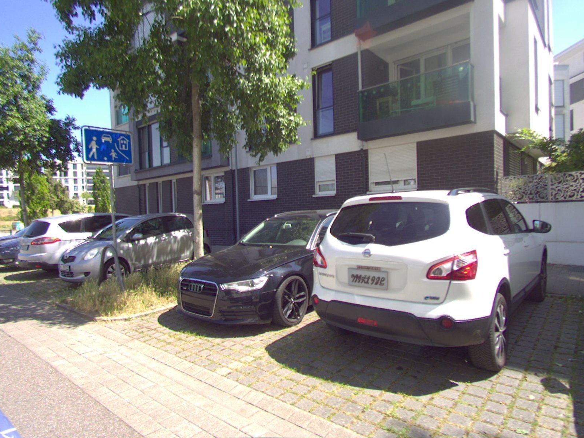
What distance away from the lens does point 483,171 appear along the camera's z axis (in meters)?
9.05

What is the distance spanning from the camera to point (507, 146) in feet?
33.3

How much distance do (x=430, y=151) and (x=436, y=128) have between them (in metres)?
0.58

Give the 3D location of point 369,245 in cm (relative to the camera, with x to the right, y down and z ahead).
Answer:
(69, 23, 333)

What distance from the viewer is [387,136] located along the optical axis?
10.4 m

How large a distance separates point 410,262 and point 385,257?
0.69 feet

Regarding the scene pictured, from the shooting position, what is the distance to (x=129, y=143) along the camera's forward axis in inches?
277

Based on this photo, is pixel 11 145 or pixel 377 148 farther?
pixel 11 145

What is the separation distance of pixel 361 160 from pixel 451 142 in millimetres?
2513

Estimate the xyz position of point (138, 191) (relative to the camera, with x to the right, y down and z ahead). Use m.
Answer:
(-8.29, -1.42, 19.07)

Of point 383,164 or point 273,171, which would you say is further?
point 273,171

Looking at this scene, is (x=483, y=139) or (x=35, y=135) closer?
(x=483, y=139)

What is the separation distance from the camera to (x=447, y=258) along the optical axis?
3.00m

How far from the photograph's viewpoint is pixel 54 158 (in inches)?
615

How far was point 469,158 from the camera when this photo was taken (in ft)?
30.3

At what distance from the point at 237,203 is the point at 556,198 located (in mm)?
9668

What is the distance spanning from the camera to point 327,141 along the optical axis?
11.6m

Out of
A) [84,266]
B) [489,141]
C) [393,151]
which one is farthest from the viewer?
[393,151]

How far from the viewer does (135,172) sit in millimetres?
18200

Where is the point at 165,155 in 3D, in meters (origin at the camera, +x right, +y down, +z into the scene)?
(-6.09, -2.96, 17.19)

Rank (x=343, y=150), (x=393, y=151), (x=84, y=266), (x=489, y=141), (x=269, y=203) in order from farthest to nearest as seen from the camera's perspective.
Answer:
(x=269, y=203) → (x=343, y=150) → (x=393, y=151) → (x=489, y=141) → (x=84, y=266)

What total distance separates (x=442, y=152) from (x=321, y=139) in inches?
147

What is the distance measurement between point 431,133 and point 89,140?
8.04m
